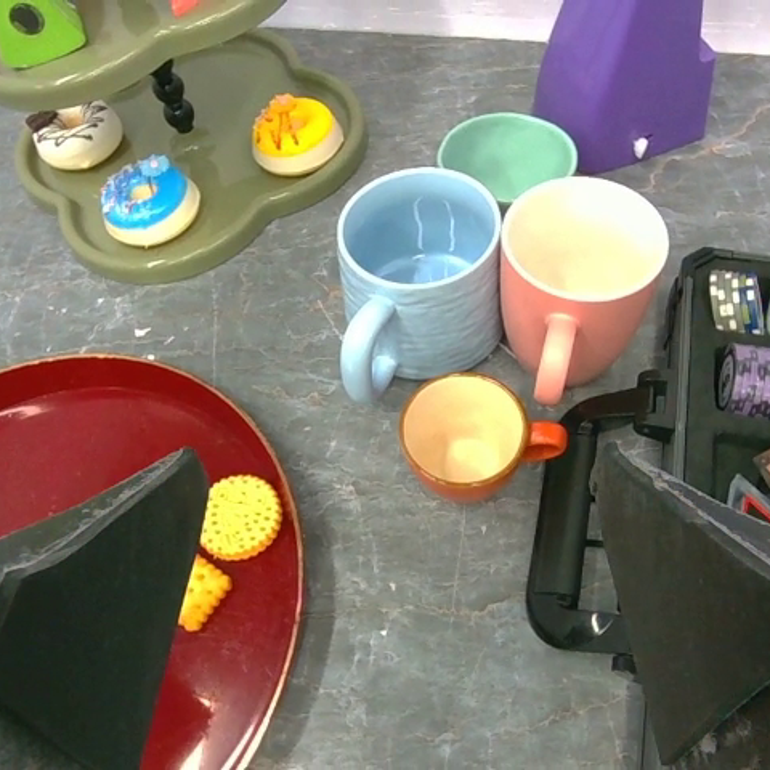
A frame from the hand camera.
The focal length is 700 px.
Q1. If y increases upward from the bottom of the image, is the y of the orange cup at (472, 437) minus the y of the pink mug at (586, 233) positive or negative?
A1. Negative.

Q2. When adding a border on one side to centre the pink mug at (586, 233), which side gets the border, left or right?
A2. Right.

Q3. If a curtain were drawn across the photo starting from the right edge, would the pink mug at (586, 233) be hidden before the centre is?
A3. Yes.

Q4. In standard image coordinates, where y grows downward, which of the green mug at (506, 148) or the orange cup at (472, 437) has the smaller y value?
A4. The green mug.

